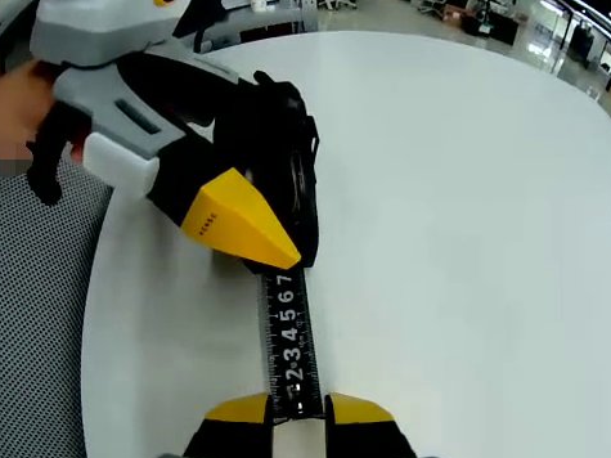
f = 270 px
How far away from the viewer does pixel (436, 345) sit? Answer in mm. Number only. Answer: 131
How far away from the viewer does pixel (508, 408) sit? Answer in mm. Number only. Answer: 103
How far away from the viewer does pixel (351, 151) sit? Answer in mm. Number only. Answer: 214
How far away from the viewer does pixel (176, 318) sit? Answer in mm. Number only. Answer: 149
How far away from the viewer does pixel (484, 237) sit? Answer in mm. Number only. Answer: 165
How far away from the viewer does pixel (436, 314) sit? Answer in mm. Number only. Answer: 140
